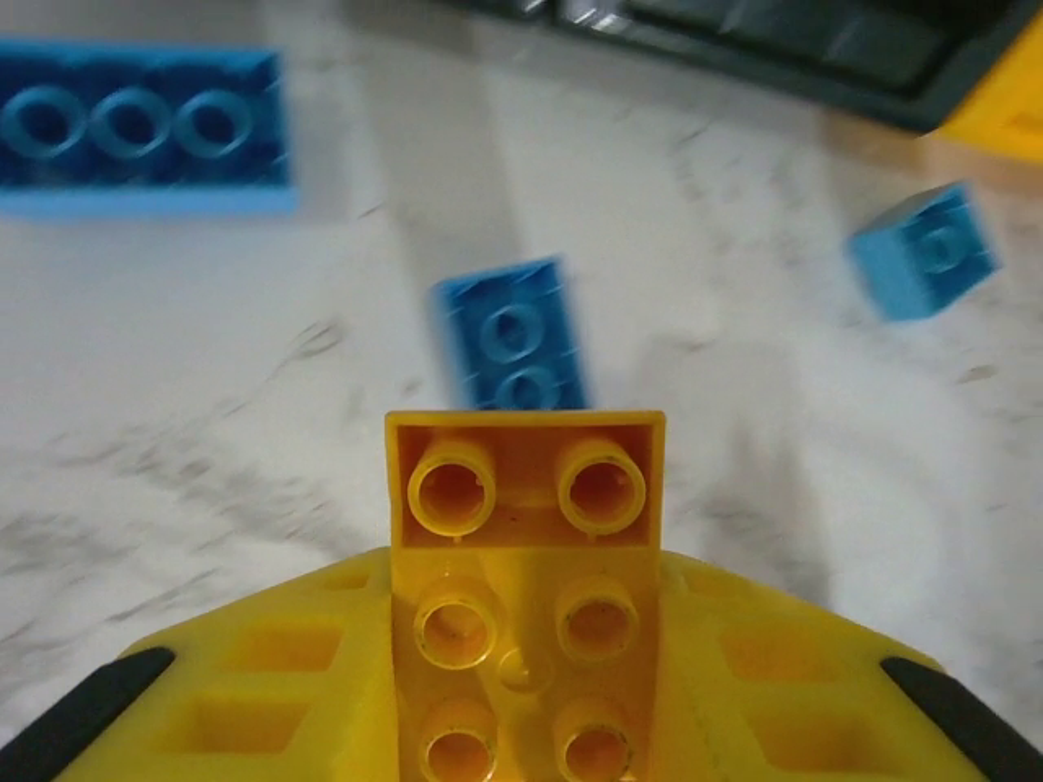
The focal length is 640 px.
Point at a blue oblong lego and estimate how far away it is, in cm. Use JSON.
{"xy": [501, 318], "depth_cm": 15.9}
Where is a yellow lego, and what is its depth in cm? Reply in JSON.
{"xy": [523, 642], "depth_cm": 7.3}
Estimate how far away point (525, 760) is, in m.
0.076
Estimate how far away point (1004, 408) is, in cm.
23.2
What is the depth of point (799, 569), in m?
0.209
